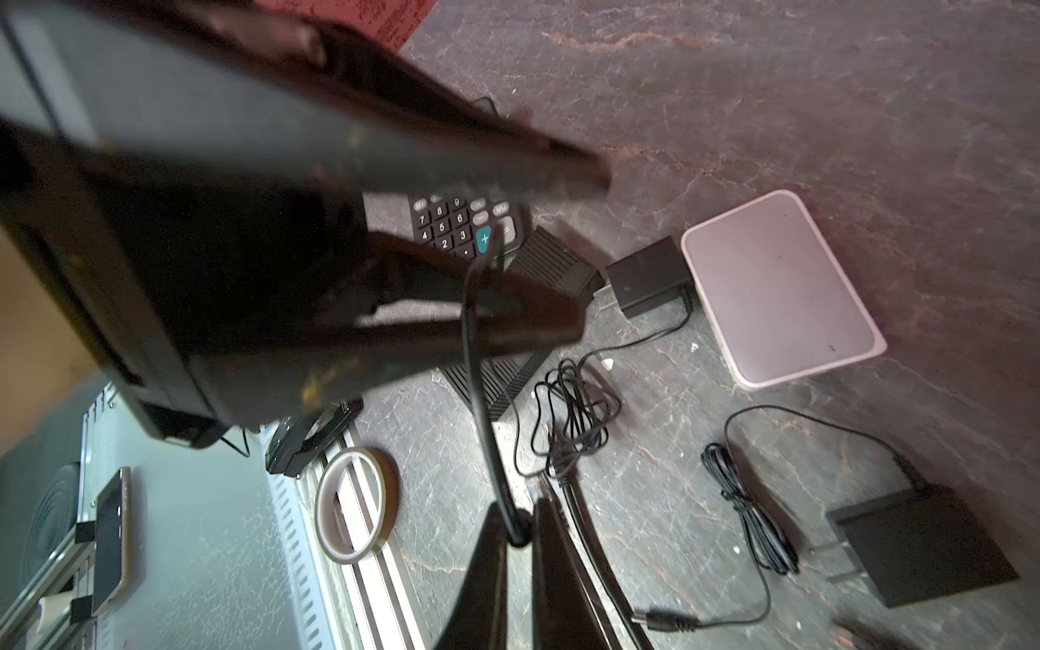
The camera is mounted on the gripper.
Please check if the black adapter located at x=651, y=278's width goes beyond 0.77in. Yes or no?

yes

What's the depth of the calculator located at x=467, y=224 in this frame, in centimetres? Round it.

35cm

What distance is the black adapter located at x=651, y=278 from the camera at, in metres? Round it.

0.25m

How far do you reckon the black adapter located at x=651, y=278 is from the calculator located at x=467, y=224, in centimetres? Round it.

18cm

